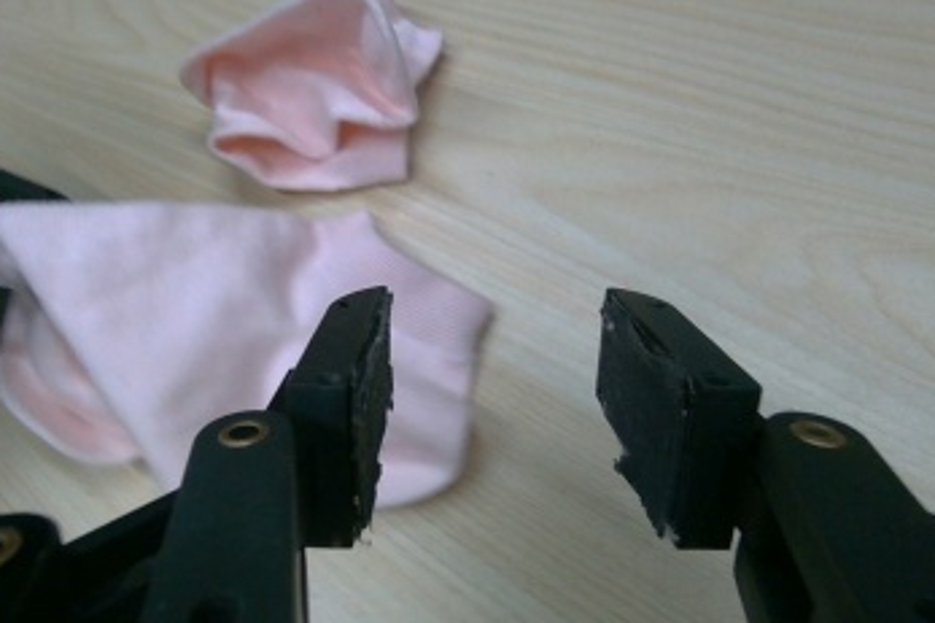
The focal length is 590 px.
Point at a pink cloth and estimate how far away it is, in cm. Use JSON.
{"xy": [305, 79], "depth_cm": 19.5}
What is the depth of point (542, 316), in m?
0.163
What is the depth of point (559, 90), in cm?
20.0
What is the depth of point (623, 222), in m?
0.171
